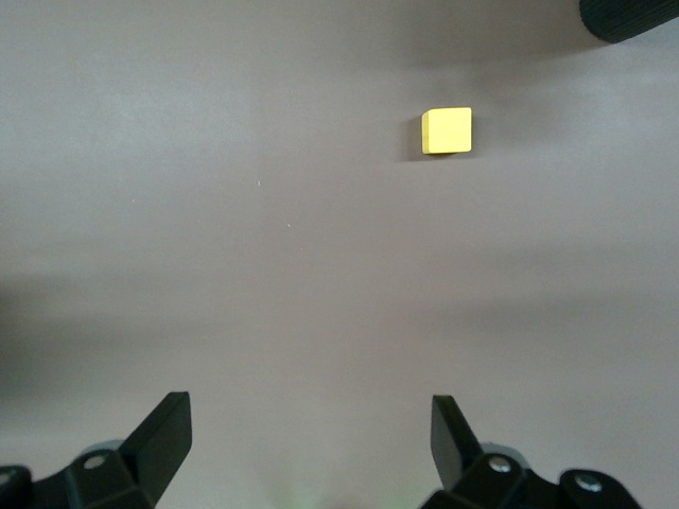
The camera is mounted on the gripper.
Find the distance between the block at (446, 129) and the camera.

approximately 0.473 m

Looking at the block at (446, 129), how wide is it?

approximately 0.057 m

